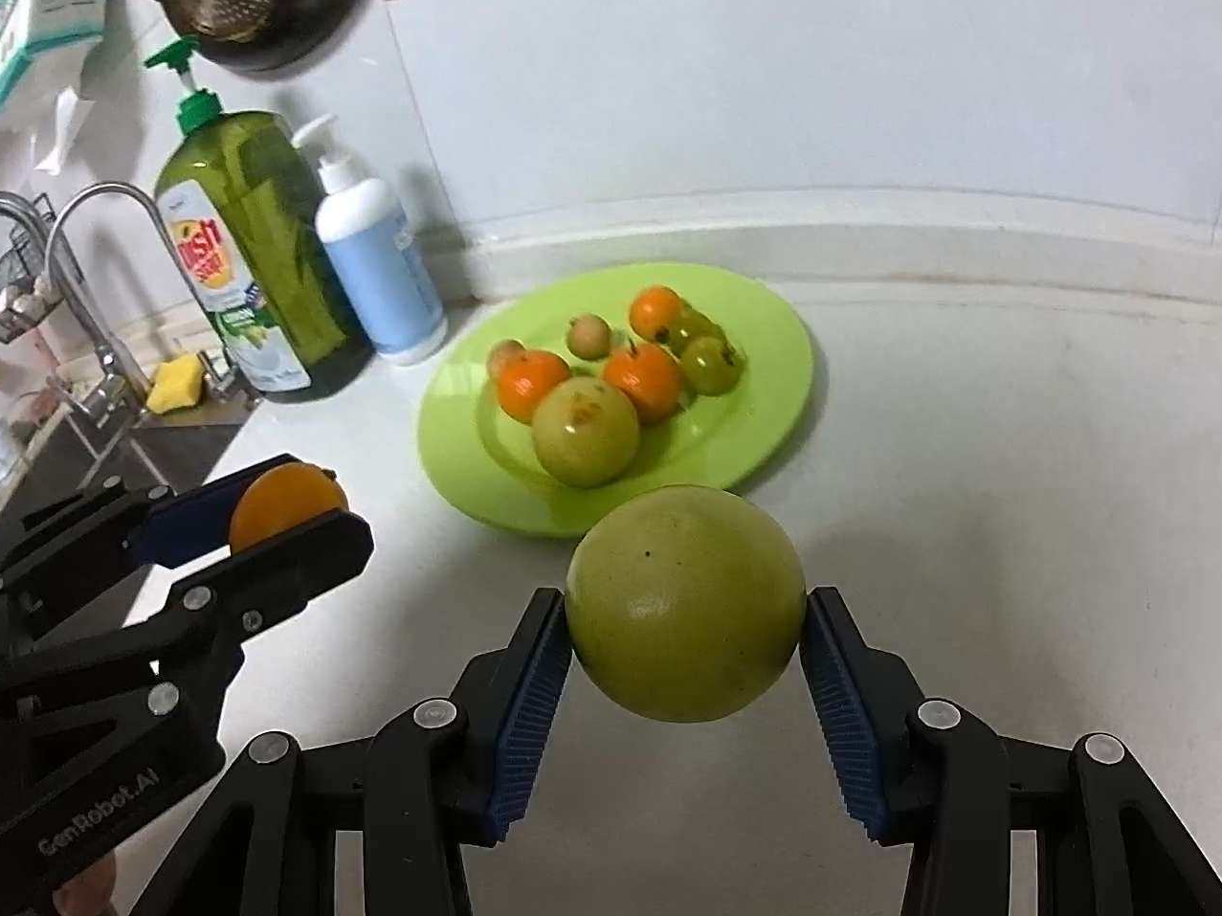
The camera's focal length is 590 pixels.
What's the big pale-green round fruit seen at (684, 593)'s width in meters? 0.045
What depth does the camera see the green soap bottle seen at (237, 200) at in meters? 0.272
